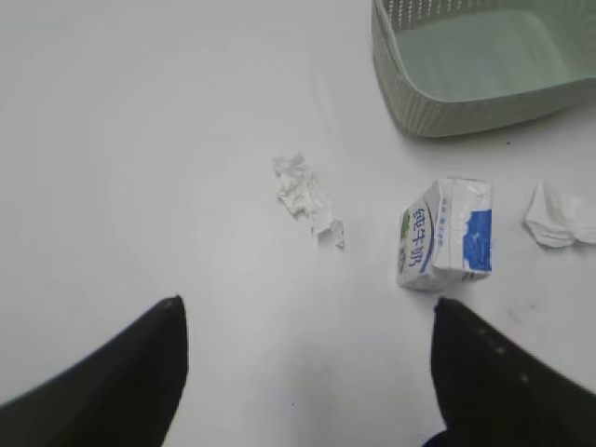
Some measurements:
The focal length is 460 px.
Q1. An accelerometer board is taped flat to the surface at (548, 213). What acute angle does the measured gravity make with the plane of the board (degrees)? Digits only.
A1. 80

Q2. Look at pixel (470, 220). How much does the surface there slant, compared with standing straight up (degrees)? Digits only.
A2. 76

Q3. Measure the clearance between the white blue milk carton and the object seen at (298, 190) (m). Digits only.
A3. 0.046

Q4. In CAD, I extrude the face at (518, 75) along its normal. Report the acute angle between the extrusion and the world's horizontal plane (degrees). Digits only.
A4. 90

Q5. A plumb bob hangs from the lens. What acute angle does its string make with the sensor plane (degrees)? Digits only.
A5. 75

